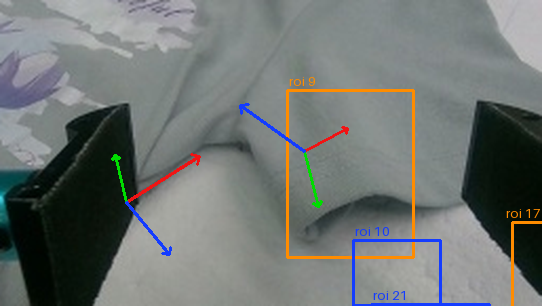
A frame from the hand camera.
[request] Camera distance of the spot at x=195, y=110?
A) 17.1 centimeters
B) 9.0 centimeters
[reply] A
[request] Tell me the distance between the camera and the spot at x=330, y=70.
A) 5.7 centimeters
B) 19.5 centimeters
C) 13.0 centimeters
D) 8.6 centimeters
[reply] B
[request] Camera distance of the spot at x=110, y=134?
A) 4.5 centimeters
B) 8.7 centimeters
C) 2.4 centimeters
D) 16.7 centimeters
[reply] B
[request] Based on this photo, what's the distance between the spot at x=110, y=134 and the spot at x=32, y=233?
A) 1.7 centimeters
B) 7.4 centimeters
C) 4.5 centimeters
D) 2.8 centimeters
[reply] D
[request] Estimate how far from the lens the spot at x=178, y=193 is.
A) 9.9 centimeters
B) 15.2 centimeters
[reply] B
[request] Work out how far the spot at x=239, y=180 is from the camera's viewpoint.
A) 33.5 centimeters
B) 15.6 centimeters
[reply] B
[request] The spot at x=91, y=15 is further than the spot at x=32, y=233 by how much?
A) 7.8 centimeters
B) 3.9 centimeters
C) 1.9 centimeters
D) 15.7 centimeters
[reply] D
